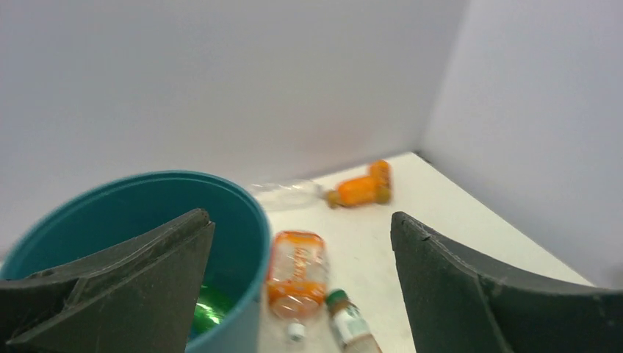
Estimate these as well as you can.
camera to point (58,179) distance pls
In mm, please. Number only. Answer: 558
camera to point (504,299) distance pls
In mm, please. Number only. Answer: 60
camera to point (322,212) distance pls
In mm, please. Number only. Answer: 768
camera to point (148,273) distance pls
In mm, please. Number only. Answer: 92
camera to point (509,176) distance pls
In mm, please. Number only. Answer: 808
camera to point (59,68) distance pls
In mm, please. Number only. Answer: 467
